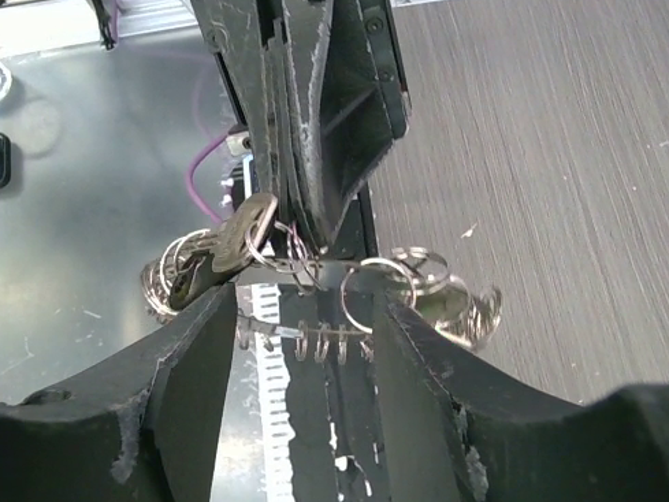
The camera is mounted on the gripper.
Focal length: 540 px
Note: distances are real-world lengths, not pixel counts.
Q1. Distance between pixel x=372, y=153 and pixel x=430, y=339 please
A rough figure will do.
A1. ~4 inches

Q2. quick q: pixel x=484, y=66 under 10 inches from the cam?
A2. no

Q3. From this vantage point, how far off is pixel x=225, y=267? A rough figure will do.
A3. ~6 inches

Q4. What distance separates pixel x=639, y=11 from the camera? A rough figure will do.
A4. ~26 inches

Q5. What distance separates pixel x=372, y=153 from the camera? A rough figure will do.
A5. ~8 inches

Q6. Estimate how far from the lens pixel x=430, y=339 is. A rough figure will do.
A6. ~4 inches

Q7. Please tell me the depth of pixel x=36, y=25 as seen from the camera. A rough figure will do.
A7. ~28 inches

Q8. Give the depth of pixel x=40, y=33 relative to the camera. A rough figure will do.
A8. ~28 inches

